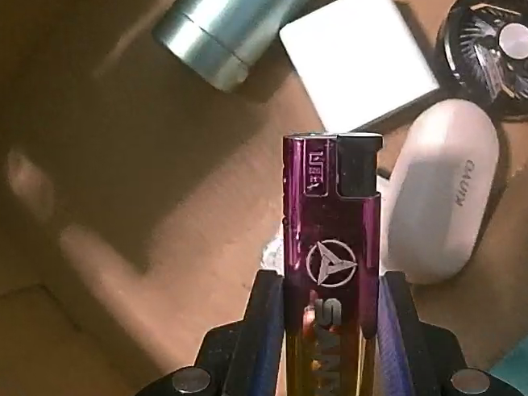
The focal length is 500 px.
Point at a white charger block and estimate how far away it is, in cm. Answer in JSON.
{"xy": [357, 64], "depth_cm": 18.8}
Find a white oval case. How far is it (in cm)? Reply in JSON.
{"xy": [442, 197], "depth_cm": 17.0}
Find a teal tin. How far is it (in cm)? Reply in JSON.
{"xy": [236, 15], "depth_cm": 18.0}
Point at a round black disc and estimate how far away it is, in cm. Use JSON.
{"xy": [510, 47], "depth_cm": 18.2}
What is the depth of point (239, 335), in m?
0.091
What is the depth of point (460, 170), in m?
0.174
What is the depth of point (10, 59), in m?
0.215
